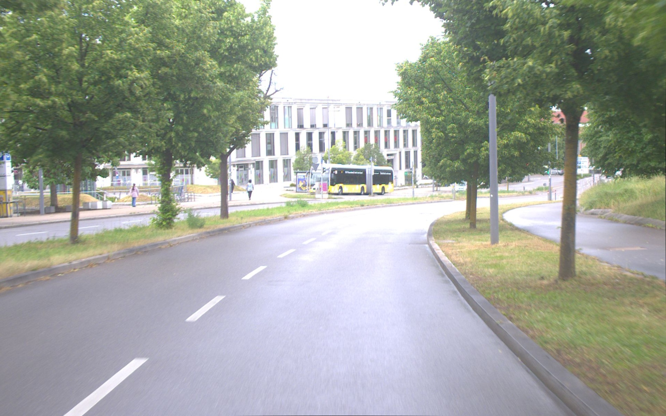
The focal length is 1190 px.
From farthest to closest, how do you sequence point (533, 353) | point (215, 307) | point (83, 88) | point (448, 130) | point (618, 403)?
point (448, 130), point (83, 88), point (215, 307), point (533, 353), point (618, 403)

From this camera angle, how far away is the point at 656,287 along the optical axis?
1497cm

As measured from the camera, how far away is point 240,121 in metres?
44.0

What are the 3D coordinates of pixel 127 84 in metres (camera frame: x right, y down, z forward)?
(-4.17, -2.42, 24.35)

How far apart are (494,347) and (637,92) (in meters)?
4.78

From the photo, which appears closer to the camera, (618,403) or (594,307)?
(618,403)

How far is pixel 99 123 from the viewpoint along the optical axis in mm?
25451

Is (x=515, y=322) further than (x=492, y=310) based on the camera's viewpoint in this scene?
No

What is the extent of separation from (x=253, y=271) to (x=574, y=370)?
11.9m

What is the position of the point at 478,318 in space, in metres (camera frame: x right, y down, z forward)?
(1.68, 1.30, 13.52)

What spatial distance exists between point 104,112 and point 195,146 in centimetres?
1018

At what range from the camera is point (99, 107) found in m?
25.1

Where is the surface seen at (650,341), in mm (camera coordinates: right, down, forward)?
(2830, 1213, 10513)

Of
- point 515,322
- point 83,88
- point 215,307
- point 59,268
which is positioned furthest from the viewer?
point 83,88

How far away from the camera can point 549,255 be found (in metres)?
22.3

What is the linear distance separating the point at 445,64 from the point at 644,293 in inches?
800

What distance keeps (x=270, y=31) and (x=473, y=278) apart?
18748mm

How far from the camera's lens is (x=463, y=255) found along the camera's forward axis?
23445 millimetres

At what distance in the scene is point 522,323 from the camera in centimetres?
1224

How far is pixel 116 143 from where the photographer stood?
25.0 m

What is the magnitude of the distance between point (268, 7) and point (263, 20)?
443mm

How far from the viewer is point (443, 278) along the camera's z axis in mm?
19070
